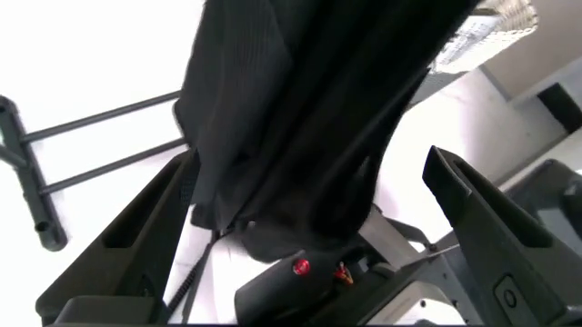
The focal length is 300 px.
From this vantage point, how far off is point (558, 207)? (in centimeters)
approximately 40.3 cm

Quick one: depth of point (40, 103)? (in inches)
approximately 28.6 in

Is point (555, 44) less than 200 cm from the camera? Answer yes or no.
yes

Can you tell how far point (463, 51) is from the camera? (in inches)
approximately 25.6 in

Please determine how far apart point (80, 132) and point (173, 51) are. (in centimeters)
approximately 34.9 cm

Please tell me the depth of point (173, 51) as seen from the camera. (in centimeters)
approximately 88.6 cm

